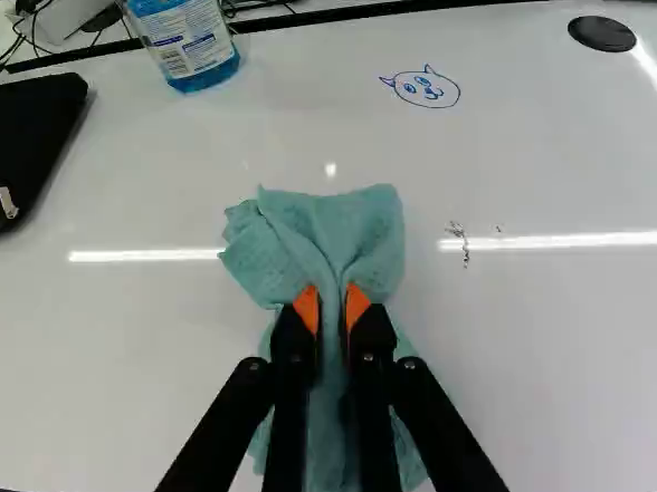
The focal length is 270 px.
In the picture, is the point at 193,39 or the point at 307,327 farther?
the point at 193,39

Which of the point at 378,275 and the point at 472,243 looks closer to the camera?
the point at 378,275

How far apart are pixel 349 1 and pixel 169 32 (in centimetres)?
29.7

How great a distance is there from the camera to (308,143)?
1.059ft

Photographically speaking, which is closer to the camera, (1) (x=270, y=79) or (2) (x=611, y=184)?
(2) (x=611, y=184)

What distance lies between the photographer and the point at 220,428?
0.095m

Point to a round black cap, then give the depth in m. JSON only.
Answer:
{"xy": [602, 32], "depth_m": 0.356}

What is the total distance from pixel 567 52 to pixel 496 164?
0.754ft

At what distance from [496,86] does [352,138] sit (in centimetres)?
19.6

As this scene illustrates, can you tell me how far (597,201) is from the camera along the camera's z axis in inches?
9.95

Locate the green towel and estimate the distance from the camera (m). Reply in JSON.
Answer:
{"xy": [369, 234], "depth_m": 0.185}

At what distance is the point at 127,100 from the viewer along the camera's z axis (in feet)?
1.295

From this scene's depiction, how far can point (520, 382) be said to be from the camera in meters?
0.196

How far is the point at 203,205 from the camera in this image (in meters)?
0.298

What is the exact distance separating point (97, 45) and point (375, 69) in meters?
0.506

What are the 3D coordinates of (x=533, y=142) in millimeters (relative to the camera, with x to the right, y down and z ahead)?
(225, -114, 290)

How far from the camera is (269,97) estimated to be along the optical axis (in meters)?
0.366

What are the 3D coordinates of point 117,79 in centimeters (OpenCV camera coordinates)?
(-33.4, -26.4, 42.1)

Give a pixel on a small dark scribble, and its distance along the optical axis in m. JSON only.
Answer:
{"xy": [465, 256], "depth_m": 0.243}

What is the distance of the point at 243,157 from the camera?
324 millimetres
